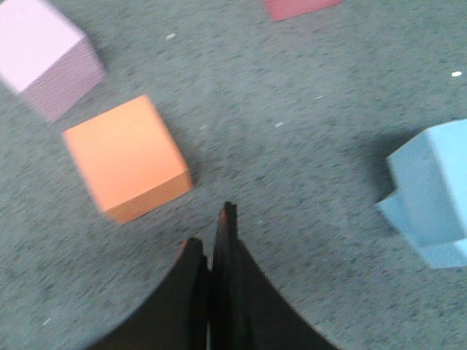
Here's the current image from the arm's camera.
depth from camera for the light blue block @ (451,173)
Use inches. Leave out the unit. 9
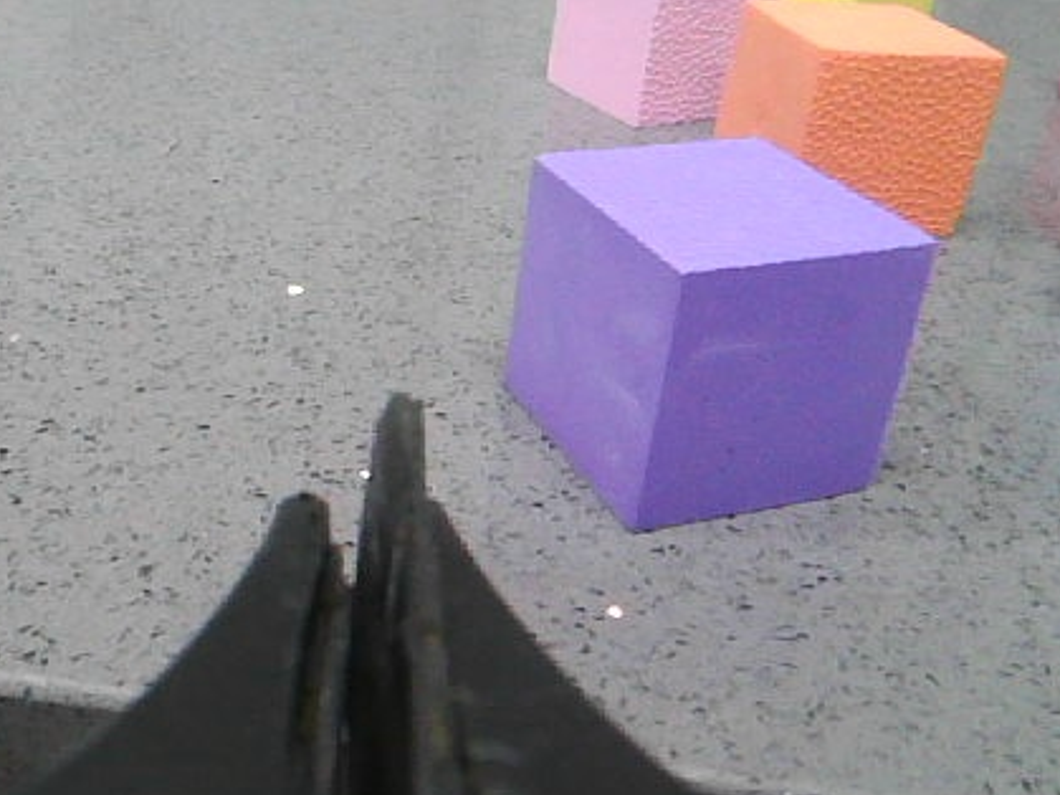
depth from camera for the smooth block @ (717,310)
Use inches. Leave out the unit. 9
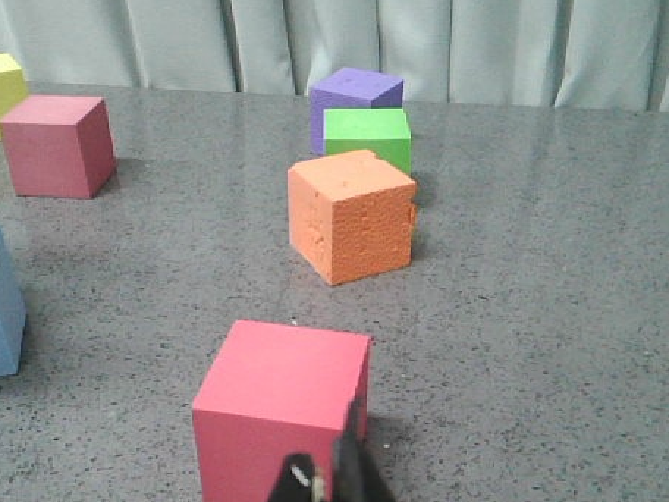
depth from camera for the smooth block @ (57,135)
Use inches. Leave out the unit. 21
